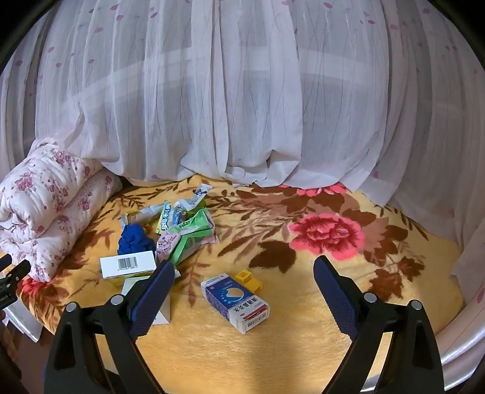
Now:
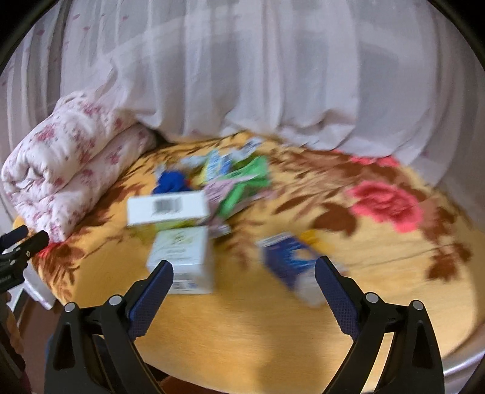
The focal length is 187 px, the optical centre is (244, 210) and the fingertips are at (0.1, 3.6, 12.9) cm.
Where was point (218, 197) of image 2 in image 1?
[168, 248]
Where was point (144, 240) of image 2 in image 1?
[115, 283]
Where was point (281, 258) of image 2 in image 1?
[218, 295]
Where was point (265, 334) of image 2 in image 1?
[209, 352]
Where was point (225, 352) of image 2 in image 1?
[181, 366]
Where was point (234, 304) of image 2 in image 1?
[184, 331]
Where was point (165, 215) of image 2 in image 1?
[127, 270]
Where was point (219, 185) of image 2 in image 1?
[169, 238]
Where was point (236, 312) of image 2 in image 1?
[186, 337]
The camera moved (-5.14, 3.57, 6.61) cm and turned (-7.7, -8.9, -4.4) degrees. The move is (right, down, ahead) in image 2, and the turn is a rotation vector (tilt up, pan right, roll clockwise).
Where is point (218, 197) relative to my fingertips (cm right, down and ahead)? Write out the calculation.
Match in image 1: (168, 248)
Lens distortion: too large to triangulate
Estimated depth ≈ 26.4 cm
Right of the camera = (x − centre x) × depth / focal length = (218 − 244) × 26.4 / 187 = -3.7 cm
Down from the camera = (y − centre y) × depth / focal length = (197 − 210) × 26.4 / 187 = -1.8 cm
From the fingertips = (right, down, depth) − fingertips = (-3.7, -1.8, 26.4) − (0.1, 3.6, 12.9) = (-3.8, -5.4, 13.5) cm
Between the fingers? no
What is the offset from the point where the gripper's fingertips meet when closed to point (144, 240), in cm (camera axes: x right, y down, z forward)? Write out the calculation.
Match in image 1: (115, 283)
Lens distortion: too large to triangulate
Estimated depth ≈ 28.6 cm
Right of the camera ≈ -17.3 cm
Down from the camera ≈ 5.2 cm
From the fingertips = (right, down, depth) − fingertips = (-17.3, 5.2, 28.6) − (0.1, 3.6, 12.9) = (-17.4, 1.6, 15.7) cm
Between the fingers? no
